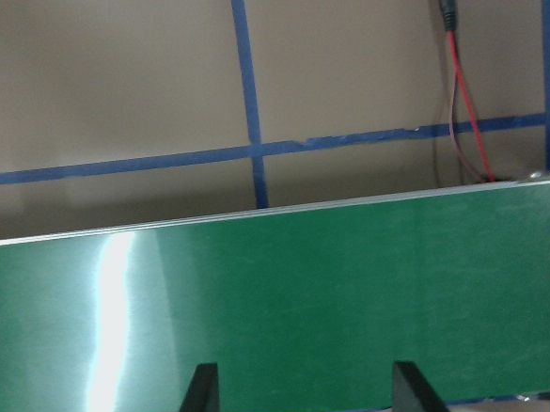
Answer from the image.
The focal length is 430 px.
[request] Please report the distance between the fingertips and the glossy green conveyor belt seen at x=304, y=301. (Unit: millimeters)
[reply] The gap is 143 millimeters.
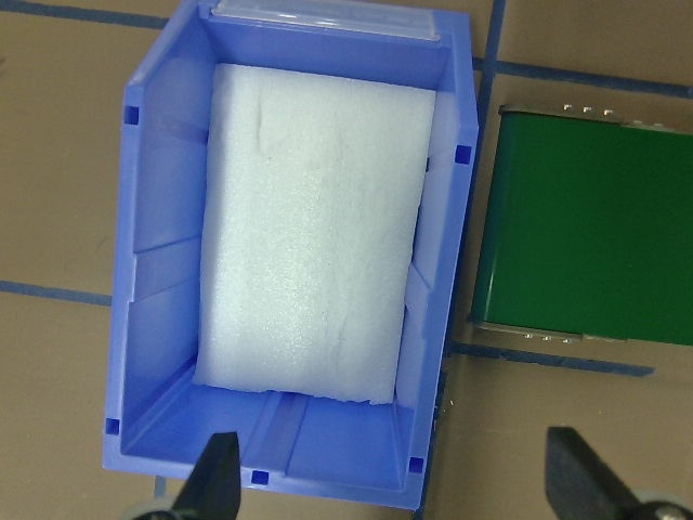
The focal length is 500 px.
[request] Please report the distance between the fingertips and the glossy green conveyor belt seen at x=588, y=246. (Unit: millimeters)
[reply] The gap is 267 millimeters.
